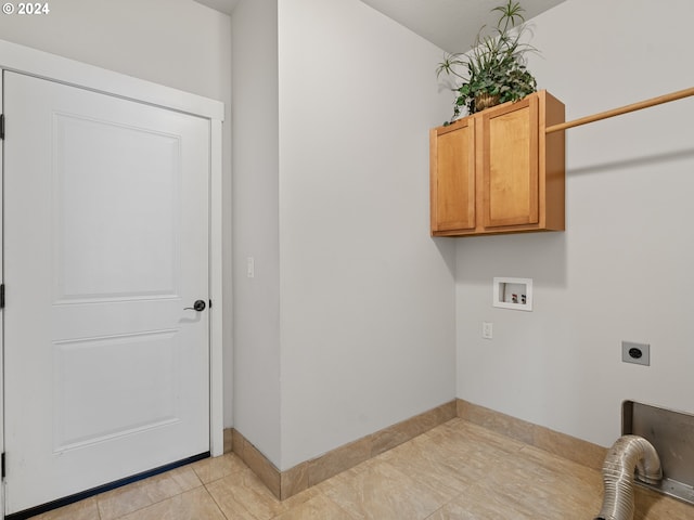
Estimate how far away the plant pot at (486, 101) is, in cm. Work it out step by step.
Edges: (474, 104), (498, 96)
Real size ≈ 15.6 cm
Apparent size = √((498 - 474)² + (104 - 96)²) = 25 px
Focal length ≈ 360 px
Distance from the camera = focal length · real size / apparent size = 360 · 15.6 / 25 = 224.6 cm
